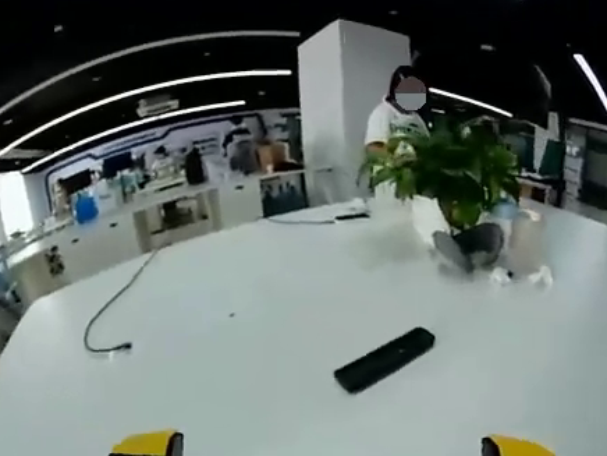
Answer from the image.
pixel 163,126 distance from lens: 469 cm
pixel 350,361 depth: 34 cm
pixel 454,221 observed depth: 60 cm
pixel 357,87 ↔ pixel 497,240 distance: 269 cm
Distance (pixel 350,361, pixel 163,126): 547 cm
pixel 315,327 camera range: 43 cm
